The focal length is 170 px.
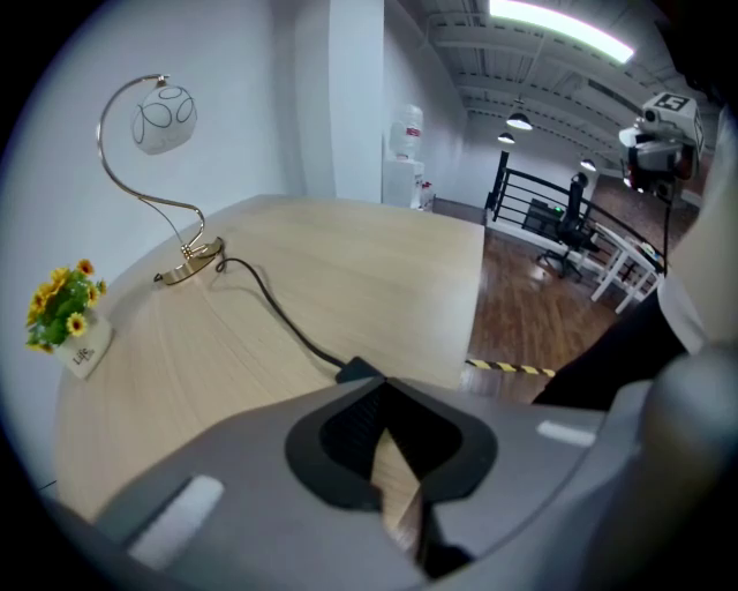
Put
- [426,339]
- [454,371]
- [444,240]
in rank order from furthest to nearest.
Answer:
[444,240] → [426,339] → [454,371]

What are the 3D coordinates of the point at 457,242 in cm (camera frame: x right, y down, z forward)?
(15.6, -9.3, 29.8)

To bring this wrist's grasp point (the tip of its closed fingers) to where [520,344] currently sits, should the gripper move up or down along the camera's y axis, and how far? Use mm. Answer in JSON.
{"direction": "down", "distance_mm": 292}

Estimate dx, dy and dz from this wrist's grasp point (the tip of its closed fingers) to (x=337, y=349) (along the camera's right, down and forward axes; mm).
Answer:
(-40, -3, 39)

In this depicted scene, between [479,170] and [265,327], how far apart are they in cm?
509.2

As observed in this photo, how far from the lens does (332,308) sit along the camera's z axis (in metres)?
0.184

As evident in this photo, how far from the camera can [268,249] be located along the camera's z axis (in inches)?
11.16

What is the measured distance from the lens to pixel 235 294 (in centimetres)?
19.6

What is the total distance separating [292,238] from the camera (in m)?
0.313

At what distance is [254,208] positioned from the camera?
518mm

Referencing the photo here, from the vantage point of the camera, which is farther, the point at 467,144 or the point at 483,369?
the point at 467,144

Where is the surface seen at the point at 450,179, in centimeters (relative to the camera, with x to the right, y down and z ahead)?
(197.5, -291.8, 378.8)

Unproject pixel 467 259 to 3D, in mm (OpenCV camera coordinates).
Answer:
(152, -55, 258)

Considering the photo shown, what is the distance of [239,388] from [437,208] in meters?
3.564

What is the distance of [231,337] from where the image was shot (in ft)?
0.491

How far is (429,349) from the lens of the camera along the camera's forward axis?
0.487 ft

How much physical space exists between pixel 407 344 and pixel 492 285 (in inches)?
62.11

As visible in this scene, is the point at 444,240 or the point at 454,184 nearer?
the point at 444,240

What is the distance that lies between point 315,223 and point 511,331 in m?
1.331

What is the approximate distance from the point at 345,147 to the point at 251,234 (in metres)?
0.811

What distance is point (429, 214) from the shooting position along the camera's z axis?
410mm

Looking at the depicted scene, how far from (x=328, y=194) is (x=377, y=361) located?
1027 mm

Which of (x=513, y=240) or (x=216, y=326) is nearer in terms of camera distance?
(x=216, y=326)

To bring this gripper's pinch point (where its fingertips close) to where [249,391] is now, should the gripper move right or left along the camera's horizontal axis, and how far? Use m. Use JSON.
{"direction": "left", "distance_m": 0.109}

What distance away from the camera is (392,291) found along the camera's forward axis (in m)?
0.203

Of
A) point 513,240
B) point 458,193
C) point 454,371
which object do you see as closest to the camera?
point 454,371

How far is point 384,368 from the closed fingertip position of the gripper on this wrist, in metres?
0.027
